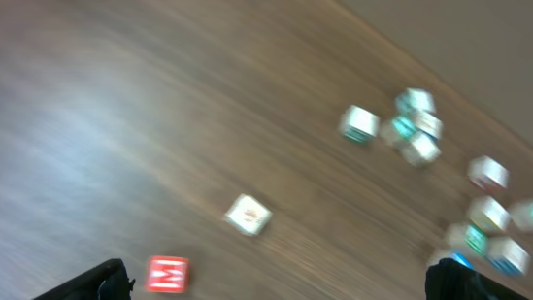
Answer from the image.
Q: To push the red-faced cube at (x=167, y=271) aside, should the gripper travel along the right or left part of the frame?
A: left
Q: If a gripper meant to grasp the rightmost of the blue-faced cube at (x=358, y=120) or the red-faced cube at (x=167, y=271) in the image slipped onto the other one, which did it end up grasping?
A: the red-faced cube
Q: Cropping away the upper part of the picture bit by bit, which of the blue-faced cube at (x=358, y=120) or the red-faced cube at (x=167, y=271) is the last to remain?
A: the red-faced cube
